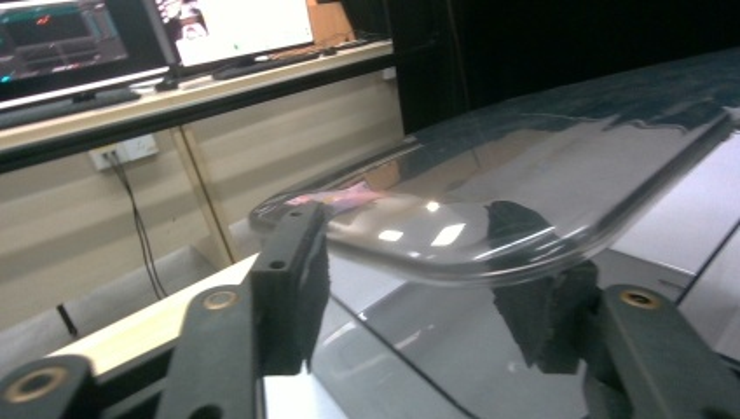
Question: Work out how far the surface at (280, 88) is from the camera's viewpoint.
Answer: I'd say 40.1 inches.

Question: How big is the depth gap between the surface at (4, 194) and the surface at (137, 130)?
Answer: About 6.4 inches further away.

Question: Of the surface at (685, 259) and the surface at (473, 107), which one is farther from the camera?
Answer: The surface at (473, 107) is further away.

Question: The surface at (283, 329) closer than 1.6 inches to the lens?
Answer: no

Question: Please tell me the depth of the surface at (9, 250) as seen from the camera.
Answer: Looks like 40.7 inches.

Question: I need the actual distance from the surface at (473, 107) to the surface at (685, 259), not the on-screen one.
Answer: My estimate is 50.4 inches.

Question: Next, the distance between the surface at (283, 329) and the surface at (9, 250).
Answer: approx 53.9 inches

